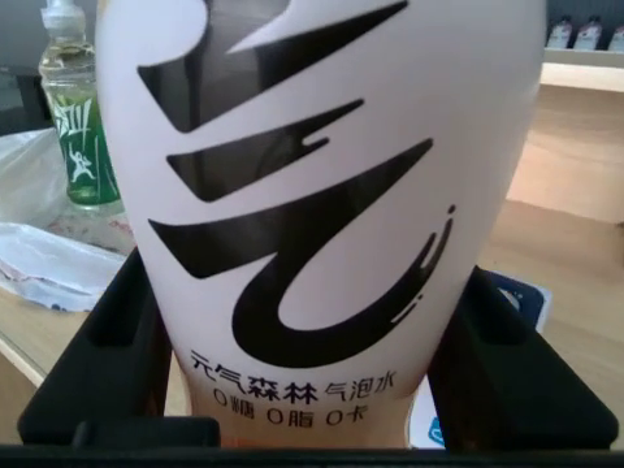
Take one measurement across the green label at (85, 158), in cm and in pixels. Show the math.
Physical size ~ 12.1 cm
Edge pixels: (73, 96), (95, 204)
Apparent size = sqrt((95 - 73)**2 + (204 - 96)**2) = 110 px
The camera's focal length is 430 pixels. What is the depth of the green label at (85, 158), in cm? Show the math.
Distance from the camera = focal length * physical size / apparent size = 430 * 12.1 / 110 = 47.3 cm
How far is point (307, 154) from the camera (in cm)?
5.4
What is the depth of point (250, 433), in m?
0.086
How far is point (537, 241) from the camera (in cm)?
45.6
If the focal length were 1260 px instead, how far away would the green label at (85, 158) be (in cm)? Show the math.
Distance from the camera = focal length * physical size / apparent size = 1260 * 12.1 / 110 = 138.6 cm
